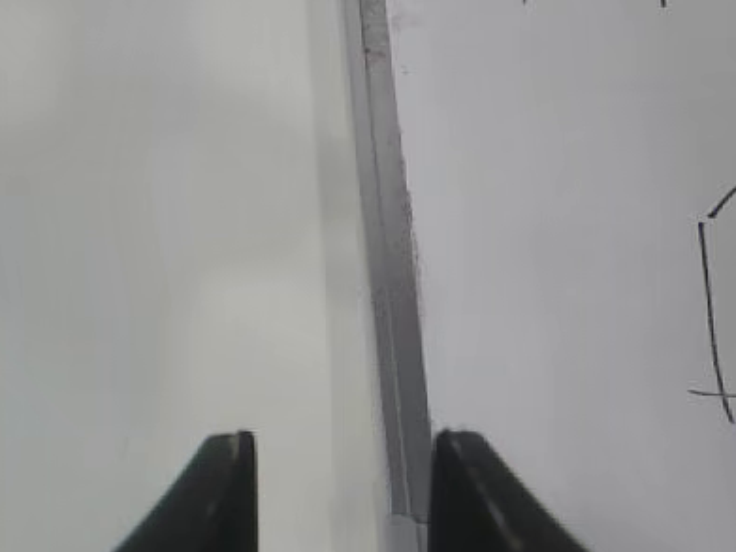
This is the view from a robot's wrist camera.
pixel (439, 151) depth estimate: 402 mm.
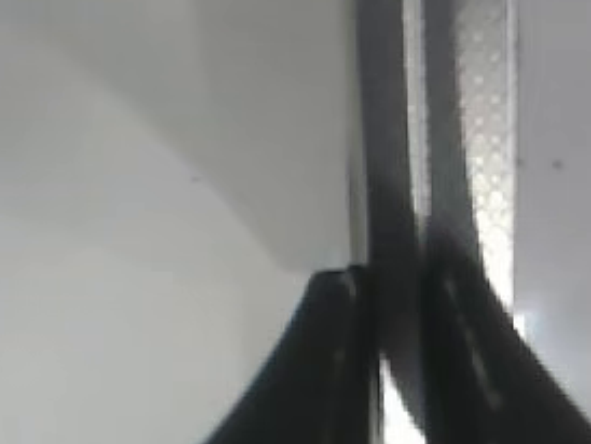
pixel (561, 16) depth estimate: 101 mm.
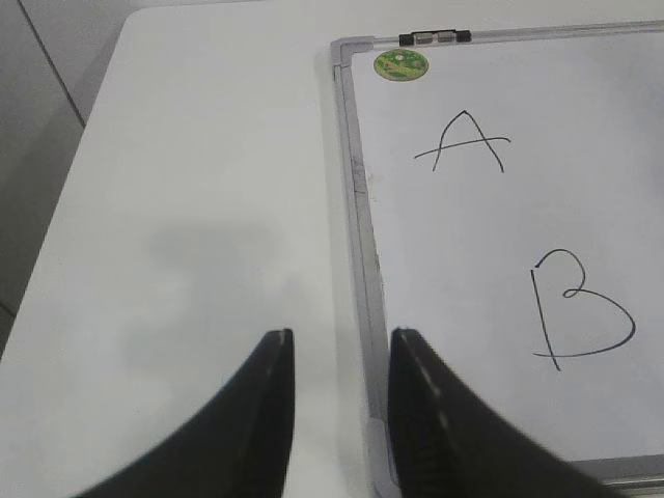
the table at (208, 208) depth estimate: 452 mm.
